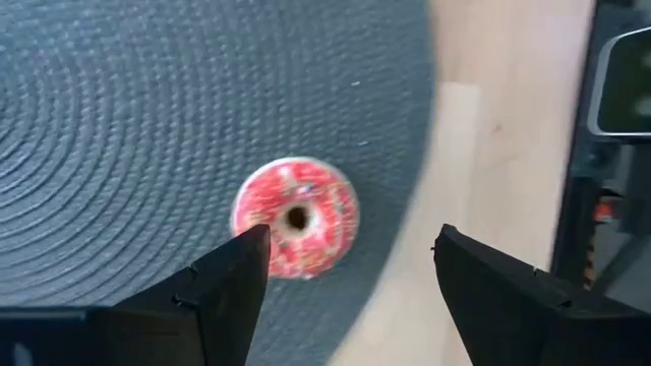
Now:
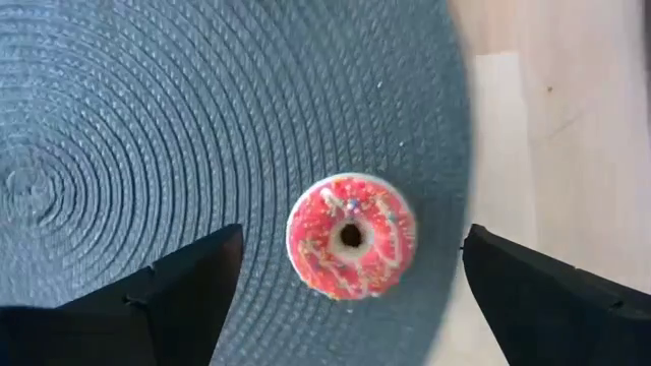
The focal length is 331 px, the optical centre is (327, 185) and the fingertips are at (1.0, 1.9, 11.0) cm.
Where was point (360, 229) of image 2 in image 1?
[306, 213]
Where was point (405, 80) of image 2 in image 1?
[381, 86]
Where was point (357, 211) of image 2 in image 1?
[309, 196]
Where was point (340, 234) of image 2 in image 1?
[288, 213]
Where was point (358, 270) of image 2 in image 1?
[297, 251]
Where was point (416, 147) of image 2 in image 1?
[376, 150]
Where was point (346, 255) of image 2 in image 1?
[289, 234]
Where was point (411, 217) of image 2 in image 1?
[357, 211]
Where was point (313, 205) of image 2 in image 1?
[269, 181]
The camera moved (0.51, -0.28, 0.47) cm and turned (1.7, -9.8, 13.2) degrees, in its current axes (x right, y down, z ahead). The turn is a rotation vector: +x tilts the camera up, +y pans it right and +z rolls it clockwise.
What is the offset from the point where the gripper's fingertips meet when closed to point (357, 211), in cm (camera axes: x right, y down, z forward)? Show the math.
Match in image 1: (309, 196)
Lens distortion: small
With the camera's turn undone = (309, 196) rotated by (-1.7, 9.8, -13.2) degrees = (369, 203)
Disparity in x = 369 - 357 = 12 px
Pixels from centre = 369 - 327 = 42 px
Depth = (focal length * move right - pixels from centre * move ahead) / disparity = (331 * 0.51 - 42 * 0.47) / 12 = (168.81 - 19.74) / 12 = 149.07 / 12 = 12.4 cm
Right of the camera = (x - centre x) * depth / focal length = (357 - 327) * 12.4 / 331 = 1.1 cm
Down from the camera = (y - centre y) * depth / focal length = (211 - 185) * 12.4 / 331 = 1.0 cm
Offset = (right, down, depth) - fingertips = (1.1, 1.0, 12.4) - (1.0, 1.9, 11.0) = (0.1, -0.9, 1.4) cm
Between the fingers? no
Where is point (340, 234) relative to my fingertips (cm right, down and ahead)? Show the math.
Match in image 1: (288, 213)
Lens distortion: small
With the camera's turn undone = (288, 213) rotated by (-1.7, 9.8, -13.2) degrees = (353, 224)
Disparity in x = 353 - 340 = 13 px
Pixels from centre = 353 - 327 = 26 px
Depth = (focal length * move right - pixels from centre * move ahead) / disparity = (331 * 0.51 - 26 * 0.47) / 13 = (168.81 - 12.22) / 13 = 156.59 / 13 = 12.0 cm
Right of the camera = (x - centre x) * depth / focal length = (340 - 327) * 12.0 / 331 = 0.5 cm
Down from the camera = (y - centre y) * depth / focal length = (234 - 185) * 12.0 / 331 = 1.8 cm
Offset = (right, down, depth) - fingertips = (0.5, 1.8, 12.0) - (1.0, 1.9, 11.0) = (-0.5, -0.1, 1.0) cm
Between the fingers? maybe
